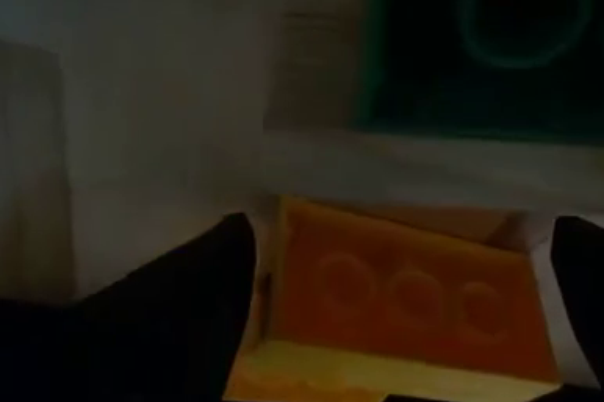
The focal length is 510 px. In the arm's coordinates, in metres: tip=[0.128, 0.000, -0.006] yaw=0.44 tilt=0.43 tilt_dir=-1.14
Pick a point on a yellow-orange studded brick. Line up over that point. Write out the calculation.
Yellow-orange studded brick: at (401, 315)
Going straight down, the gripper lands at: (413, 243)
Gap right in the picture ≈ -0.004 m
Gap up in the picture ≈ -0.001 m
Picture right, in the arm's axes = (cos(yaw), sin(yaw)) = (cos(0.44), sin(0.44)) = (0.905, 0.426)
Picture up, in the arm's axes = (-sin(yaw), cos(yaw)) = (-0.426, 0.905)
Move = gap right * picture right + gap up * picture up = -0.004 * (0.905, 0.426) + (-0.001) * (-0.426, 0.905) = (-0.003, -0.003) m
New position = tip + move = (0.128, 0.000) + (-0.003, -0.003) = (0.125, -0.003) m
Length of the move = sqrt((-0.003)^2 + (-0.003)^2) = 0.004 m
Already lined up (within 0.02 m)? 0.004 < 0.02, so yes
